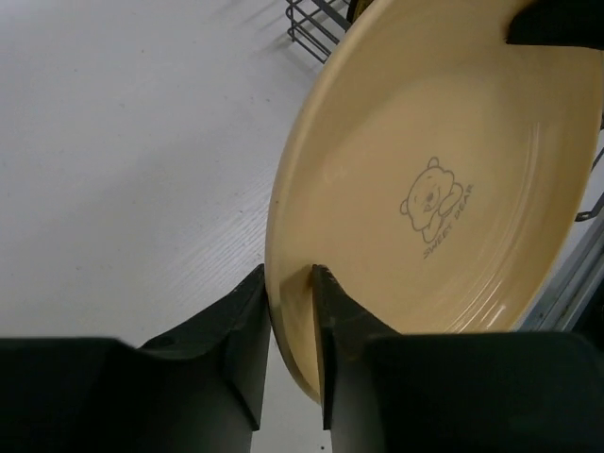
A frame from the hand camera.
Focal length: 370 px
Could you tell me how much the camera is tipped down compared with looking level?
68 deg.
